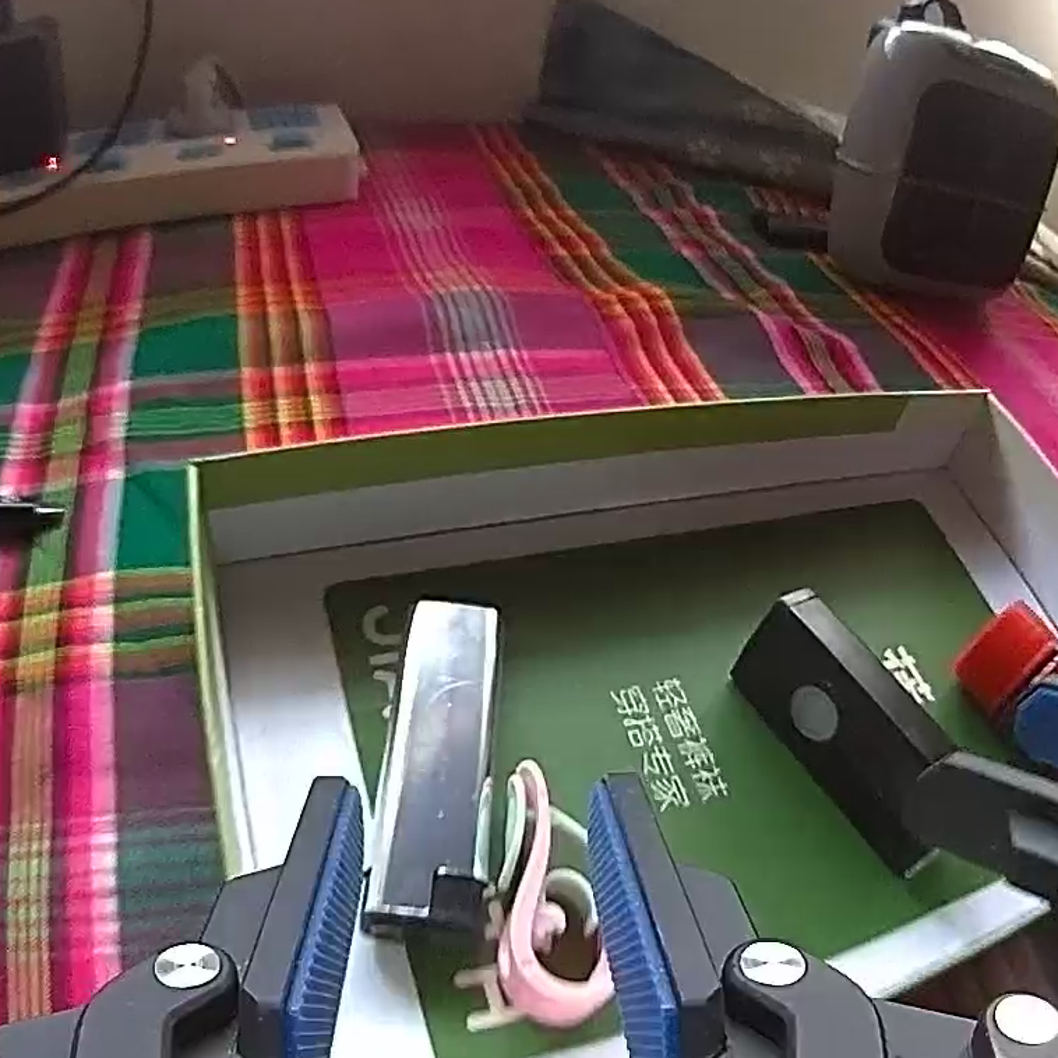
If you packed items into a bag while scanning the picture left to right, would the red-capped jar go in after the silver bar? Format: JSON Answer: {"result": "yes"}
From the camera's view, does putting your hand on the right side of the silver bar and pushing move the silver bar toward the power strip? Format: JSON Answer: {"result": "yes"}
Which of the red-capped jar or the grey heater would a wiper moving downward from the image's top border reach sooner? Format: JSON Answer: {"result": "the grey heater"}
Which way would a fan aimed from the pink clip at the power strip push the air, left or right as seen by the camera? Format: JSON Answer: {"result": "left"}
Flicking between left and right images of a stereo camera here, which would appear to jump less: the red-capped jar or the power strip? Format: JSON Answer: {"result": "the power strip"}
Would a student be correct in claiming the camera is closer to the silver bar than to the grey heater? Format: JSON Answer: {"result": "yes"}
